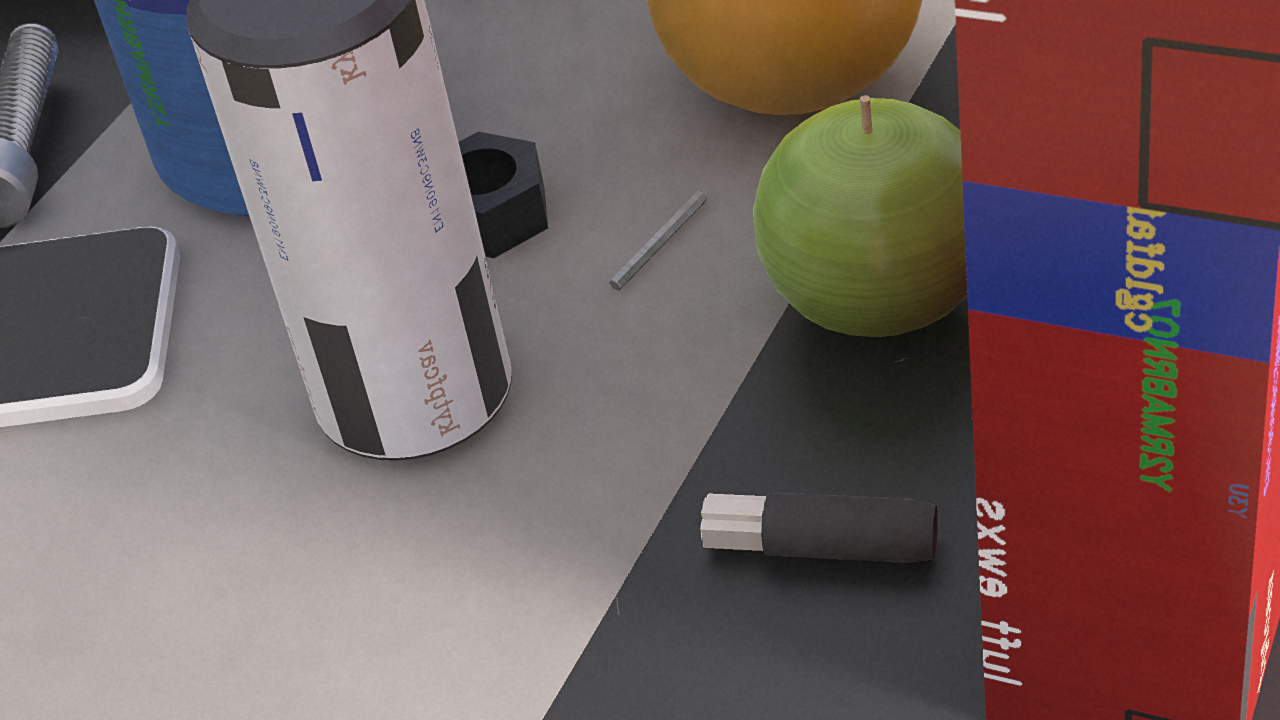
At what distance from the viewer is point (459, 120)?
27.14 inches

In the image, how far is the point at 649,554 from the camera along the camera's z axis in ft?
1.823

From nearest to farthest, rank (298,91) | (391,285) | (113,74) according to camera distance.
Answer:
(298,91) < (391,285) < (113,74)

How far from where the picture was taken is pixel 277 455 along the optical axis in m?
0.597

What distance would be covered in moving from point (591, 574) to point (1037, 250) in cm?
18.4

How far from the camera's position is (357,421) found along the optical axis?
576 mm

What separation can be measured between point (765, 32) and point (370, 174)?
0.148 metres

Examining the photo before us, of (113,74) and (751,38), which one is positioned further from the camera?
(113,74)

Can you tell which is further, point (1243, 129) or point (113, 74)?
point (113, 74)

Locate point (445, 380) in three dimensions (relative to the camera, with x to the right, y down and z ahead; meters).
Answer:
(-0.048, 0.005, 0.570)

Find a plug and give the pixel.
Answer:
(822,526)

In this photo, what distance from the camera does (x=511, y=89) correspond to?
0.697m

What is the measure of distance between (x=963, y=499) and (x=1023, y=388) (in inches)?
5.07

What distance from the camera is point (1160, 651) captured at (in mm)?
467

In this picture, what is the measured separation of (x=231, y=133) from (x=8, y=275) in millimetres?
158

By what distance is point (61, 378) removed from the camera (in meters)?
0.617

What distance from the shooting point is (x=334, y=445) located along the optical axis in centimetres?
59.7

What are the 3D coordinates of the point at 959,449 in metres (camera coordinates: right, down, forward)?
(0.079, 0.022, 0.567)

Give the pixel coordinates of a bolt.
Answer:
[22, 114]
